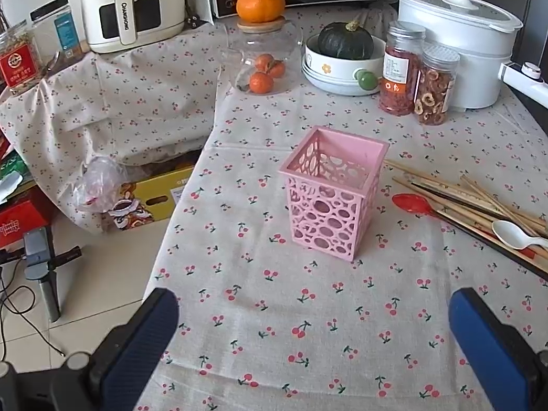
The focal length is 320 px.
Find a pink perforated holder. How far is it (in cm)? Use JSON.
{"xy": [333, 199], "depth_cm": 26.6}
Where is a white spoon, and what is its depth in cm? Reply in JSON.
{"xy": [526, 240], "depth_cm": 31.1}
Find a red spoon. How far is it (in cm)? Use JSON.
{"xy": [408, 203], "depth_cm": 37.2}
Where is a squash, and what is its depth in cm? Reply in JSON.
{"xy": [345, 56], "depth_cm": 50.3}
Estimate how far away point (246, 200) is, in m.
0.377
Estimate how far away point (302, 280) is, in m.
0.305
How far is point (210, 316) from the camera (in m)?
0.275
